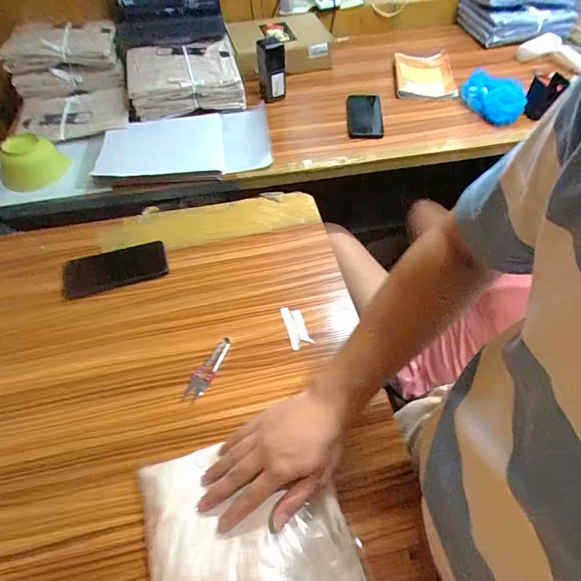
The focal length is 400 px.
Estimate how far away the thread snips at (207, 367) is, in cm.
56.2
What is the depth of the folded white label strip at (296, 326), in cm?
60.5
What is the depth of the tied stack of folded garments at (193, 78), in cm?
95.3
